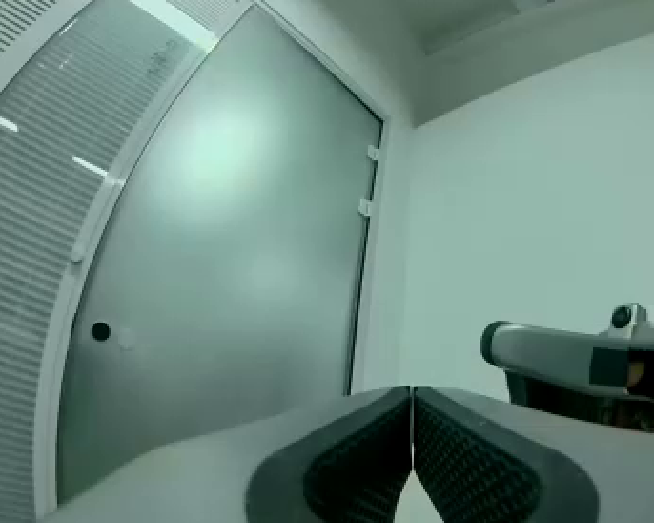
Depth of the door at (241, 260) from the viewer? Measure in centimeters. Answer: 88.1 centimetres
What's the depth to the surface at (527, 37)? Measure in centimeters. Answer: 142.9 centimetres
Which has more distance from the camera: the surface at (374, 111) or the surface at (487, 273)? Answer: The surface at (374, 111)
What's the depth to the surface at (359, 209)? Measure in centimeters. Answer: 124.6 centimetres
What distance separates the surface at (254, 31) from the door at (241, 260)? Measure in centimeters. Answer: 90.5 centimetres
